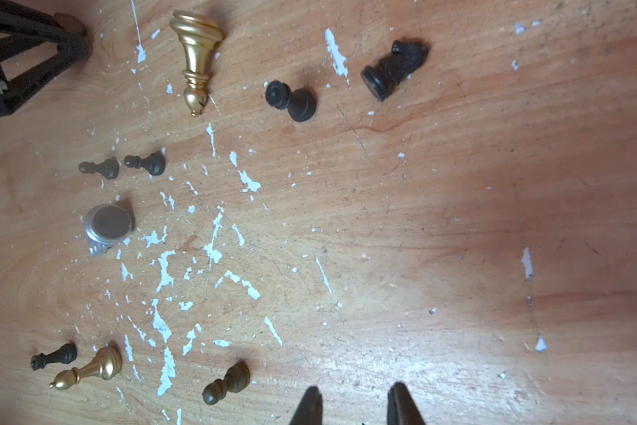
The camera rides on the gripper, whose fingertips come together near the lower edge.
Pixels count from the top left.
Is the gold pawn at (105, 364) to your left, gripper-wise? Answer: yes
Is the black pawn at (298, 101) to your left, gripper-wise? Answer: yes
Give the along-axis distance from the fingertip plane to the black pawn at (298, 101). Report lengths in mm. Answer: 121 millimetres
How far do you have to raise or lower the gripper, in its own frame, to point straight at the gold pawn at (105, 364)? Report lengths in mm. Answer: down: 128 millimetres
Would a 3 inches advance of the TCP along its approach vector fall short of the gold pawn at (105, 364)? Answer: yes
